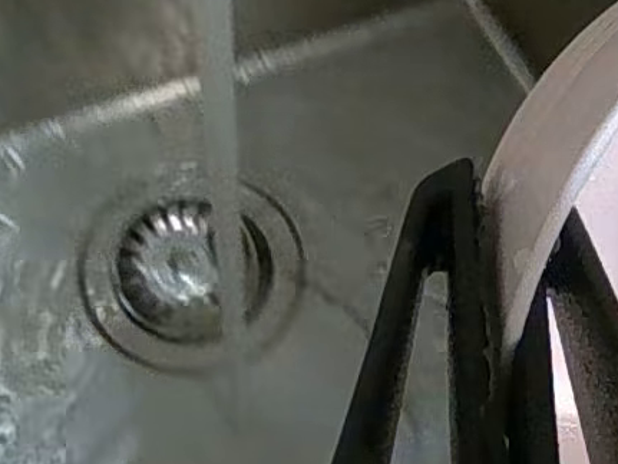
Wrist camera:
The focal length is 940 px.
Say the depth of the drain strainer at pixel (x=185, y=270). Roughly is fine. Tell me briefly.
It's about 0.51 m away.

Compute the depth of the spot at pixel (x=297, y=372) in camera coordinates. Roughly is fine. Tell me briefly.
The depth is 0.49 m.

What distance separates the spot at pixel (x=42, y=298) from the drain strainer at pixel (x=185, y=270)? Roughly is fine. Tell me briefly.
Somewhere around 0.07 m.

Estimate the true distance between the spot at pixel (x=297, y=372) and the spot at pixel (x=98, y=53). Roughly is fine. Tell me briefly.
It's about 0.20 m.

